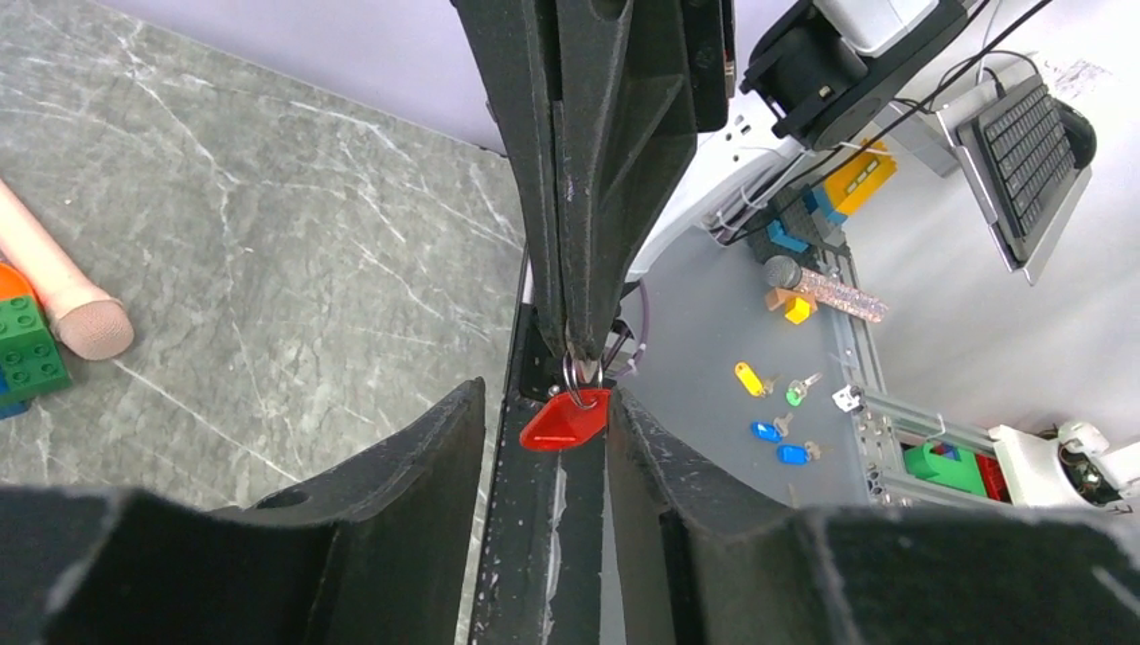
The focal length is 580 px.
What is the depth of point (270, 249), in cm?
58.6
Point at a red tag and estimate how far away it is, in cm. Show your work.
Position in the image: (563, 426)
Endpoints: (561, 394), (569, 446)
Size in the image = sqrt((569 - 561)**2 + (446 - 394)**2) = 53 px
Physical size ~ 1.5 cm
Distance = focal length * physical size / size in the image = 580 * 1.5 / 53 = 16.4 cm
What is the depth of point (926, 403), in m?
1.74
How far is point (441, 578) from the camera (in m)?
0.10
